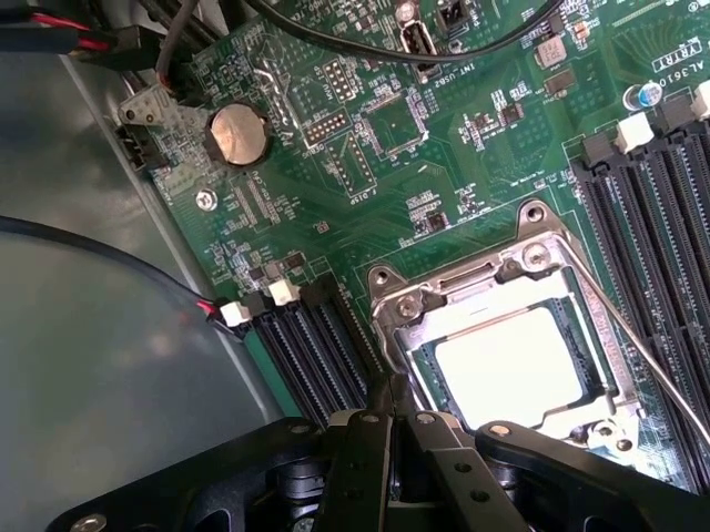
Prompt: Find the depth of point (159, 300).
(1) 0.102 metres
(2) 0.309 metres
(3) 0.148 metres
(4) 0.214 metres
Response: (3) 0.148 metres

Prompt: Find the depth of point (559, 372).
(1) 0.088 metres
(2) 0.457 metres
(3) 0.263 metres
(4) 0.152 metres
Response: (4) 0.152 metres

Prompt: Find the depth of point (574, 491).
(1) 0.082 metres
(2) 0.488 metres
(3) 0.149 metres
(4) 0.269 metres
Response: (1) 0.082 metres

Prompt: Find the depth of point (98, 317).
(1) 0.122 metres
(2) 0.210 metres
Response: (1) 0.122 metres

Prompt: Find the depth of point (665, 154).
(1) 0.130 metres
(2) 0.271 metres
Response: (1) 0.130 metres

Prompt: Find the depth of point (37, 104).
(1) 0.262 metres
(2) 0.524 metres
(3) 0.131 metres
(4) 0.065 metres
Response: (3) 0.131 metres

